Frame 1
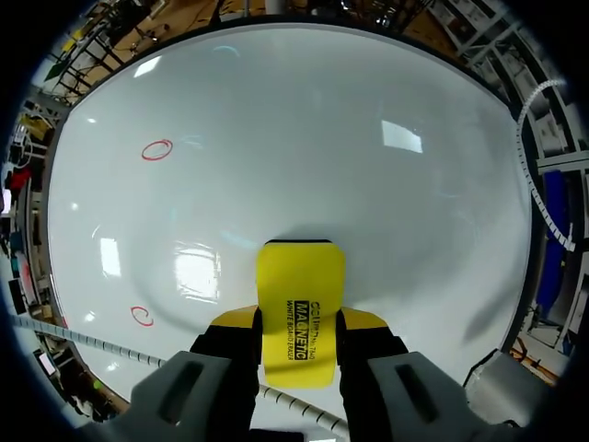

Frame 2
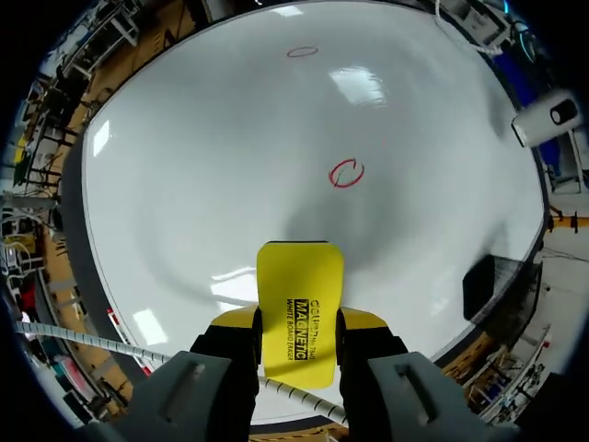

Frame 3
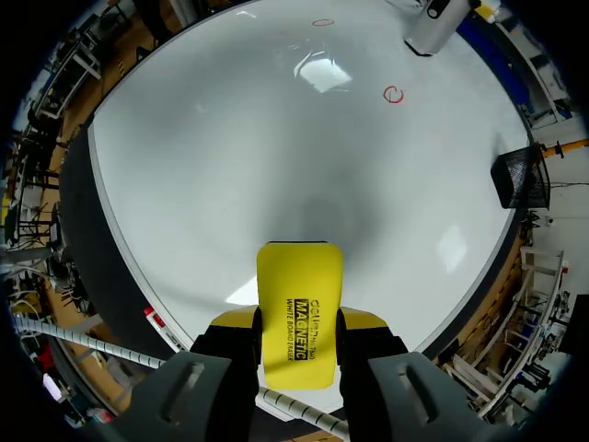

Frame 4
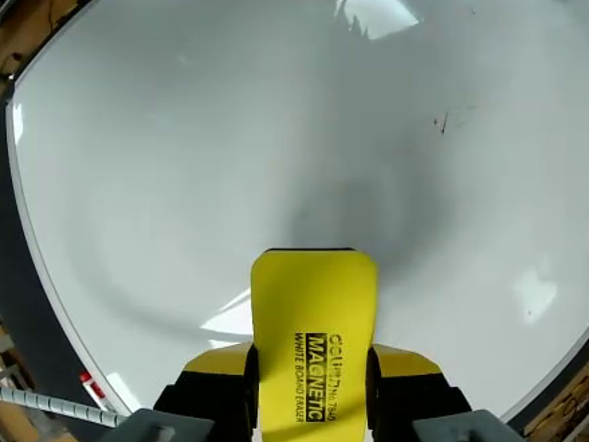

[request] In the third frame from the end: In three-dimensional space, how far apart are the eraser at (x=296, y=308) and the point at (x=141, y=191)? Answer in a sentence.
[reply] The distance separating the eraser at (x=296, y=308) and the point at (x=141, y=191) is roughly 0.205 m.
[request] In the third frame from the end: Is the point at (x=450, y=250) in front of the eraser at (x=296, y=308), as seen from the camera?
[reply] no
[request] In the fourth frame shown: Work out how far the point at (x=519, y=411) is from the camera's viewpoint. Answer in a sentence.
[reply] Along the camera's viewing axis, the point at (x=519, y=411) is 0.161 m out.
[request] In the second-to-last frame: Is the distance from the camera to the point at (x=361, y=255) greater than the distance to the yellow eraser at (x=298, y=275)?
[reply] yes
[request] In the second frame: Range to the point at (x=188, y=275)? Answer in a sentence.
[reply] In camera coordinates, the point at (x=188, y=275) has a depth of 0.165 m.
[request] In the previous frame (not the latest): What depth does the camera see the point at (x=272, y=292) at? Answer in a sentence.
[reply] From the lens, the point at (x=272, y=292) is about 0.104 m away.
